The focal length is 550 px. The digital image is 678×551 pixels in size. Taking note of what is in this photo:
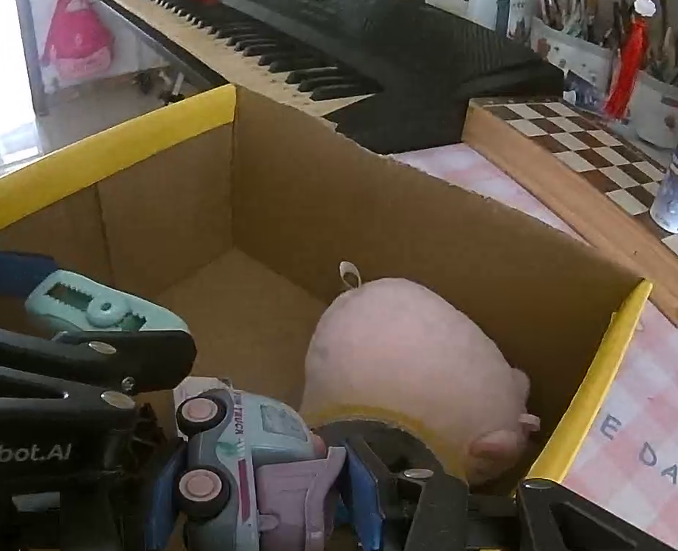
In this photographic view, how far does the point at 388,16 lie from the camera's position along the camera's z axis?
0.707m

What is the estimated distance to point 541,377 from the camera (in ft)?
0.782

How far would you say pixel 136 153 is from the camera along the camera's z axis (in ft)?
0.833

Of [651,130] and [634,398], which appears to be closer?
[634,398]

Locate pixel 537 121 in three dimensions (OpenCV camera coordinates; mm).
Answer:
(193, -149, 492)

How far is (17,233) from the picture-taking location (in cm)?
21.6

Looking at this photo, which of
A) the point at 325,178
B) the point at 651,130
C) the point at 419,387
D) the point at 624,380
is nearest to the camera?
the point at 419,387

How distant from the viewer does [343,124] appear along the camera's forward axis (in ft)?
1.611

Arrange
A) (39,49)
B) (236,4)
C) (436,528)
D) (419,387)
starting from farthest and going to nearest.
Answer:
1. (39,49)
2. (236,4)
3. (419,387)
4. (436,528)

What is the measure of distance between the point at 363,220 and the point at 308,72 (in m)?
0.376

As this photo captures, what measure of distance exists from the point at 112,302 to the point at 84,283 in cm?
2.0

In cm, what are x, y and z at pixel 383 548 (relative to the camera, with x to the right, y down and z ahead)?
(0.9, 4.9, 9.2)

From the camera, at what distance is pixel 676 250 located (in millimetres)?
356

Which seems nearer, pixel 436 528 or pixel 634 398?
pixel 436 528

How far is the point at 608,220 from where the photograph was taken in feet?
1.316

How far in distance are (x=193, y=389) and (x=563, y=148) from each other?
41.5cm

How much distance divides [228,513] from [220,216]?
0.253 meters

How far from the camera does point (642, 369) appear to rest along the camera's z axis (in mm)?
324

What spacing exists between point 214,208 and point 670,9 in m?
0.678

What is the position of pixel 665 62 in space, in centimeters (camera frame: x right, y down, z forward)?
(42.6, -27.6, 57.6)

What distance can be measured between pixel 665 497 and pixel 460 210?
0.655 ft

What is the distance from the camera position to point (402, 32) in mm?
659

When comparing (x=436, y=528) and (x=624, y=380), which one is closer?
(x=436, y=528)
